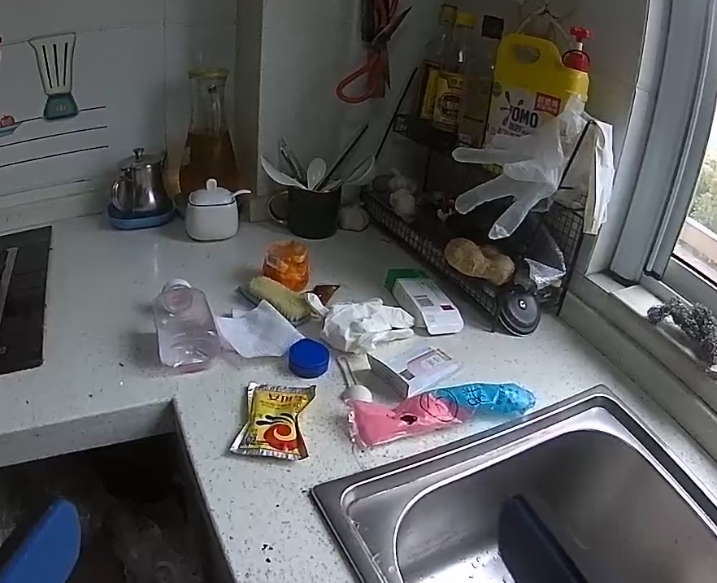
**Question:** Calculate the distance from pixel <621, 459> to the blue cap located at <310, 358>. I need it in mm.
**Answer:** 380 mm

**Question:** Give a pixel on a crumpled tissue, and its distance along the optical axis in mm.
**Answer:** <361, 324>, 542 mm

**Question:** Pixel <308, 341> vs the pink wrapper: is the first one farther from the camera? Return a boolean.
**Answer:** True

**Question:** Say how far pixel <216, 46> is from the table located at <288, 580>. I need it in mm.
**Answer:** 857 mm

